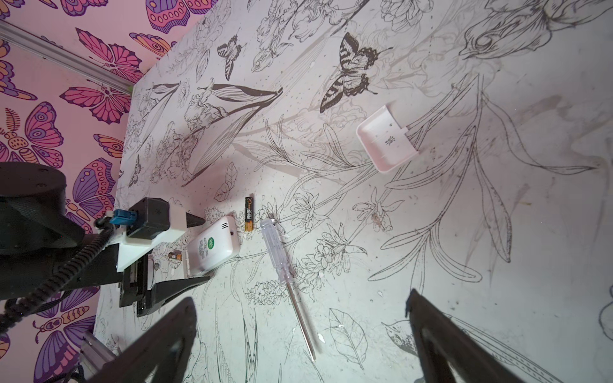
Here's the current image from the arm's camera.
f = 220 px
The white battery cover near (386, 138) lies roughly 16.9 centimetres from the fingertips.
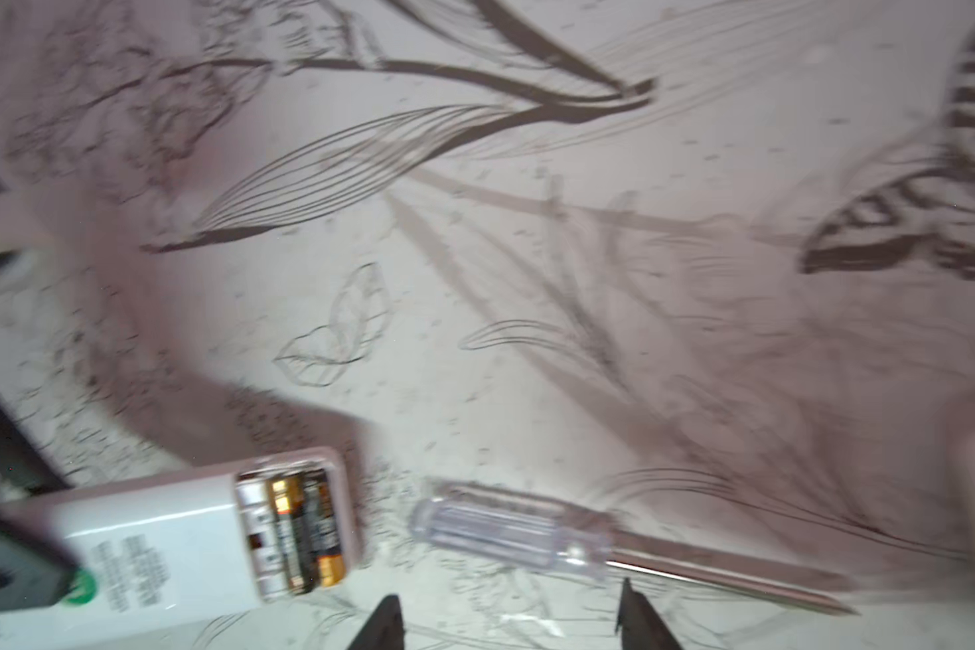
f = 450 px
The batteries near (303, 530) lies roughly 11.6 centimetres from the fingertips.
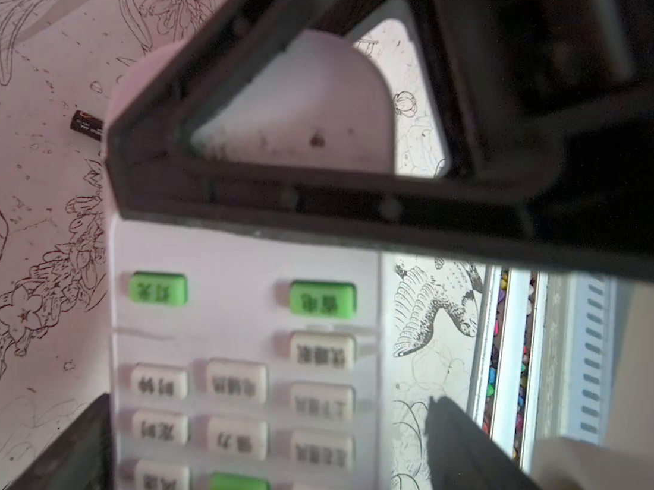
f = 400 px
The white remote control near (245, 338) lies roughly 3.1 centimetres from the fingertips.
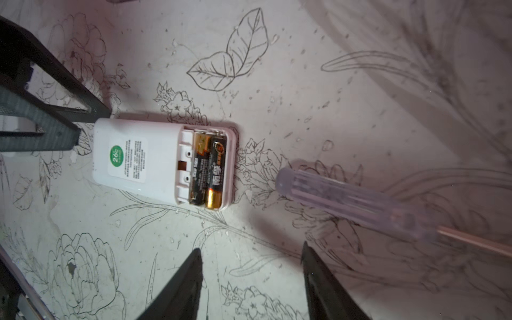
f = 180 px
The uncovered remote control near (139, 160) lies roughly 10.2 centimetres from the fingertips.
